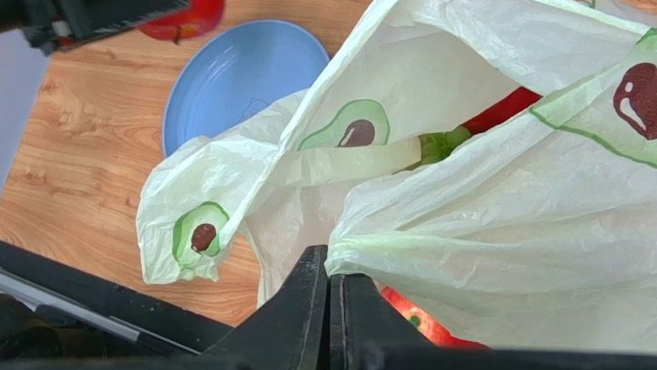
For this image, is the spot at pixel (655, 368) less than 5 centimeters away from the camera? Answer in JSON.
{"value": true}
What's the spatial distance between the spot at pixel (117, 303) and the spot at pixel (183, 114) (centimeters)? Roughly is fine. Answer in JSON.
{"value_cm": 21}
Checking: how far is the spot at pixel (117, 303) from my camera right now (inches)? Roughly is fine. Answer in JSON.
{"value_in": 23}
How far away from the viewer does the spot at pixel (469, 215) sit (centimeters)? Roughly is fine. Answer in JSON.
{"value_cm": 13}
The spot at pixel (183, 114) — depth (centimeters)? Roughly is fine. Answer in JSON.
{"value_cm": 60}
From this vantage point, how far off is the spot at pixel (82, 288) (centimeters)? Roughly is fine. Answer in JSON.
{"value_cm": 62}
